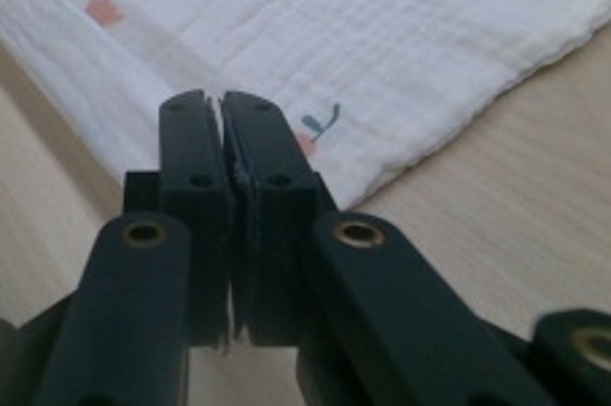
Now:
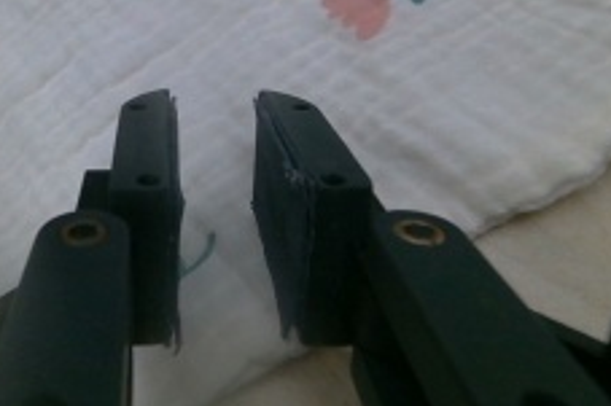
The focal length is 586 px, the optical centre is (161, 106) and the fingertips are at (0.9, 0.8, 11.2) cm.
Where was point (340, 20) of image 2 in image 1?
out of view
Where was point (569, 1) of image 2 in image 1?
out of view
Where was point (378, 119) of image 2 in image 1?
[436, 25]
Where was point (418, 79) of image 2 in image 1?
out of view
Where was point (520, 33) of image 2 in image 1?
out of view
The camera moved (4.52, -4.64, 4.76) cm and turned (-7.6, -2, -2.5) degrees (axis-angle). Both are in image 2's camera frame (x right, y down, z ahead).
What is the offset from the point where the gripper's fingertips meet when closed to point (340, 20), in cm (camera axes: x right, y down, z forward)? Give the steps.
Match in image 1: out of view, so can't triangulate
Depth ≈ 12.3 cm
Right of the camera = (x − centre x) × depth / focal length = (340 − 161) × 12.3 / 586 = 3.8 cm
Down from the camera = (y − centre y) × depth / focal length = (20 − 106) × 12.3 / 586 = -1.8 cm
Offset = (right, down, depth) − fingertips = (3.8, -1.8, 12.3) − (0.9, 0.8, 11.2) = (2.9, -2.6, 1.1) cm
Between the fingers? no
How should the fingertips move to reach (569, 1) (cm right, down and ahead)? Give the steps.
Match in image 1: out of view, so can't triangulate
Depth ≈ 12.2 cm
Right of the camera = (x − centre x) × depth / focal length = (569 − 161) × 12.2 / 586 = 8.5 cm
Down from the camera = (y − centre y) × depth / focal length = (1 − 106) × 12.2 / 586 = -2.2 cm
Offset = (right, down, depth) − fingertips = (8.5, -2.2, 12.2) − (0.9, 0.8, 11.2) = (7.6, -3.0, 1.0) cm
Between the fingers? no
